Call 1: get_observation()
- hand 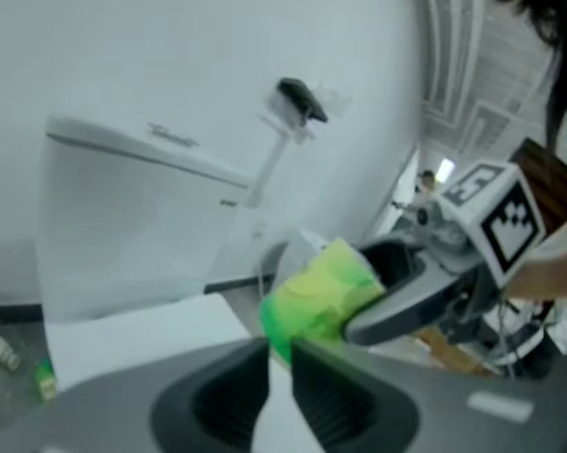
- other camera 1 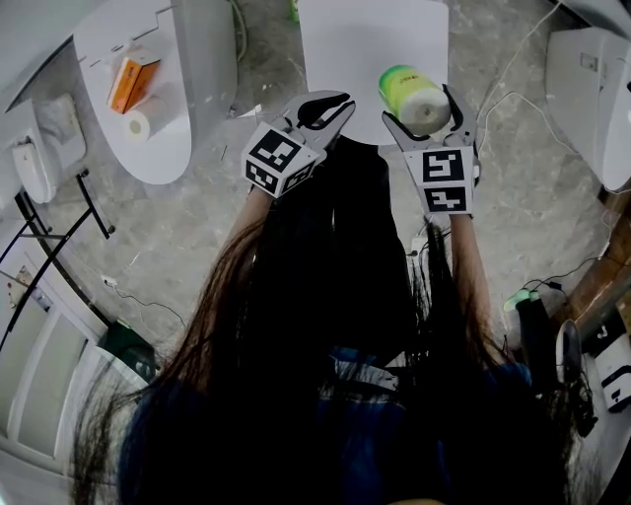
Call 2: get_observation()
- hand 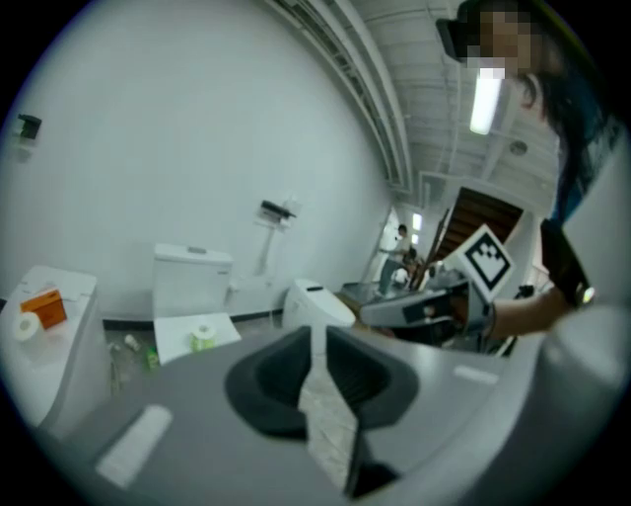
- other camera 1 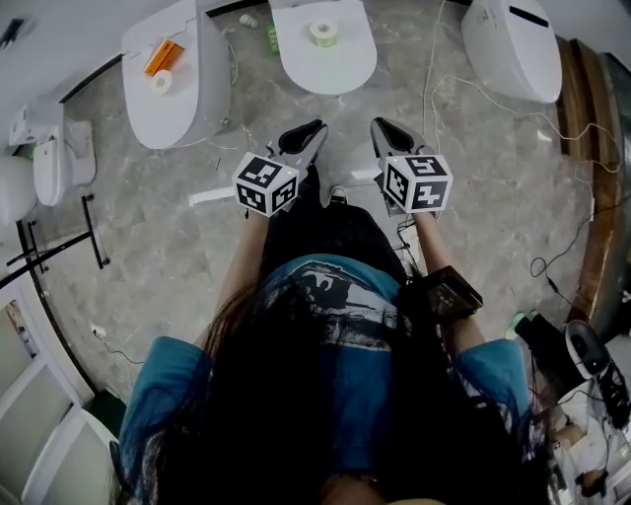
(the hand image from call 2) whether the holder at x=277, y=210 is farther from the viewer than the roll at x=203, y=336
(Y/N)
Y
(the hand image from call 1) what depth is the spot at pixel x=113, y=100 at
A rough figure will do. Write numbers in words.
Thirty-nine centimetres
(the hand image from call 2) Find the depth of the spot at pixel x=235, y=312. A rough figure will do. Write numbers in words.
One hundred eighteen centimetres
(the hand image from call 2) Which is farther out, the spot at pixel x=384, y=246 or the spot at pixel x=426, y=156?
The spot at pixel x=384, y=246
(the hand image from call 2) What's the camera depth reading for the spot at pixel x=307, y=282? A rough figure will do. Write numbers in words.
One hundred fifty-one centimetres
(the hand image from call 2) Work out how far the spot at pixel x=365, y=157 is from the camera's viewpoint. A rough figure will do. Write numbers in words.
One hundred eighty-three centimetres
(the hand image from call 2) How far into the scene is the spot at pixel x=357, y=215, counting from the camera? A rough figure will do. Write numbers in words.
Two hundred twenty-three centimetres
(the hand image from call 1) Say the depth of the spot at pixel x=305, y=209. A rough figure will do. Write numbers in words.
One hundred forty centimetres
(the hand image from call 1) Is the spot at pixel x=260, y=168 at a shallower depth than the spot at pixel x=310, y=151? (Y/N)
Y
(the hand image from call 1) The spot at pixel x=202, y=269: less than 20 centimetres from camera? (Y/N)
N
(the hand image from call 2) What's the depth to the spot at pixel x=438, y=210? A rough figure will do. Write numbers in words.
Two hundred ninety-four centimetres
